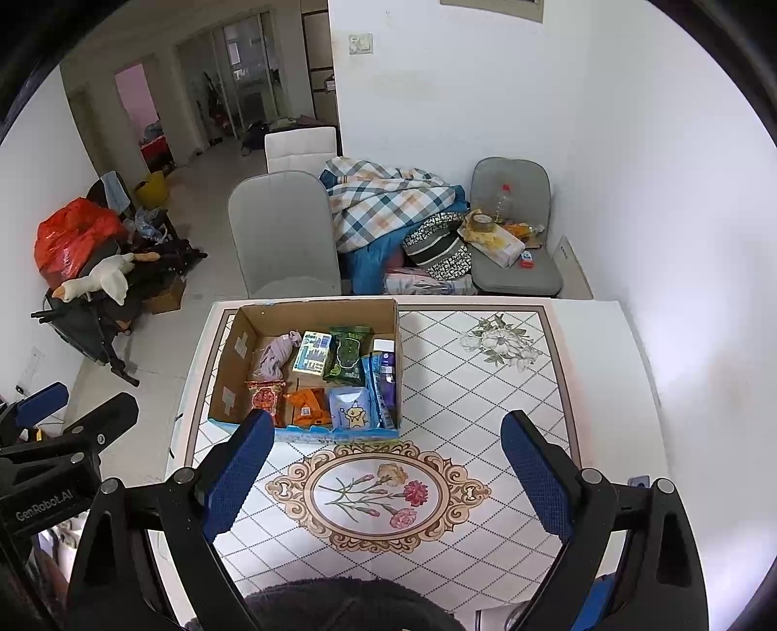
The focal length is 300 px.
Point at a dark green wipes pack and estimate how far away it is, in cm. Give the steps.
Pixel: (346, 369)
Endpoints: (343, 383), (351, 326)
Apparent size = √((351 - 343)² + (383 - 326)²) = 58 px
True size ≈ 11.6 cm
Depth = focal length × true size / apparent size = 300 × 11.6 / 58 = 60.0 cm
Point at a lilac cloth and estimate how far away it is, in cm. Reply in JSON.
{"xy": [276, 353], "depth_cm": 57.9}
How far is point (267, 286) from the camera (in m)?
1.13
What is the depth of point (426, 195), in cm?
106.3
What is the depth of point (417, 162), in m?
1.15
